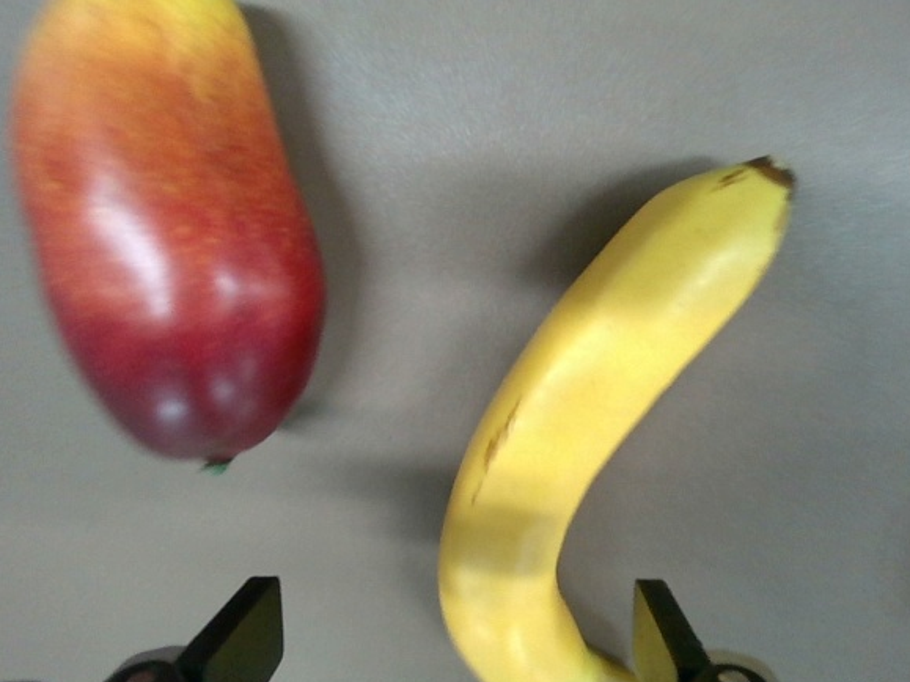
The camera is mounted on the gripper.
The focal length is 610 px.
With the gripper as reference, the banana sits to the right.
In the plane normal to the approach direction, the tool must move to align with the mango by 6 cm left and 10 cm up.
